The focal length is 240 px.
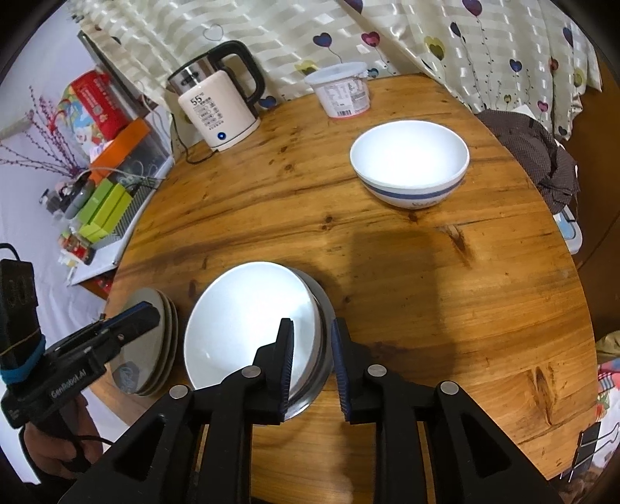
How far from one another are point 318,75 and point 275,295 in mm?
397

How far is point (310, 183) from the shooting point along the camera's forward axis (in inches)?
11.86

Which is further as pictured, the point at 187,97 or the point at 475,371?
the point at 187,97

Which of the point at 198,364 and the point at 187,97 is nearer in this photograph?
the point at 198,364

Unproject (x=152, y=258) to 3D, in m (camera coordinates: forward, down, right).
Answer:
(0.373, -0.010, -0.291)

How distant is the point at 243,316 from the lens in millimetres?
178

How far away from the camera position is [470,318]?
152 millimetres

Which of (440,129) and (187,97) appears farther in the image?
(187,97)

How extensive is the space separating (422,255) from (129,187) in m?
0.804

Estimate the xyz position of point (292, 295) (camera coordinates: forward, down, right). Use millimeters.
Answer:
(161, 22, -11)

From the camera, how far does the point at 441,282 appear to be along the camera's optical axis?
176 millimetres

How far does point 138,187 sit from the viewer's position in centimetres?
58.5

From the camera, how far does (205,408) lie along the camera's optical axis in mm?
62

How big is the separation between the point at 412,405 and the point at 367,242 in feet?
0.575

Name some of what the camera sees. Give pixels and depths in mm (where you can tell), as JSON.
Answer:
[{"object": "metal bowl", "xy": [324, 321]}, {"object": "blue-banded bowl", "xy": [409, 166], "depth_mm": 220}, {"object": "white bowl", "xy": [248, 321], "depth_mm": 177}, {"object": "tub", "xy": [343, 93], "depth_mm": 320}]

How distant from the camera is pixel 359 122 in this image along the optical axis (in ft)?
1.146

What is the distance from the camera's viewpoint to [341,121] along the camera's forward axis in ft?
1.215

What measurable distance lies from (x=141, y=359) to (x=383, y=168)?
359 mm
